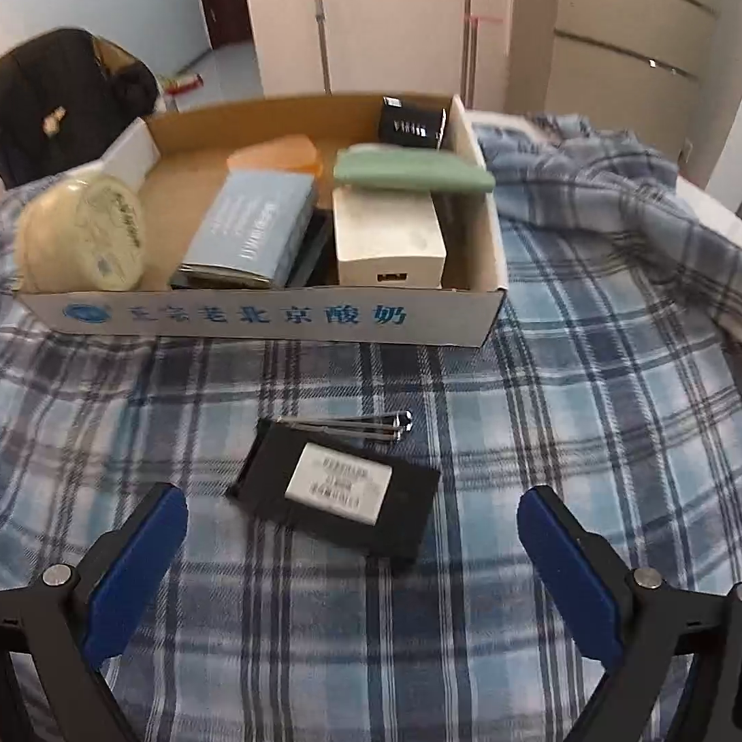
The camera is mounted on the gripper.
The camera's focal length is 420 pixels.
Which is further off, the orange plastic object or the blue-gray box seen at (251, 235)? The orange plastic object
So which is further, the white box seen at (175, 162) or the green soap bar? The white box
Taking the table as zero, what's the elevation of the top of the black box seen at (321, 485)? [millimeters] 18 mm
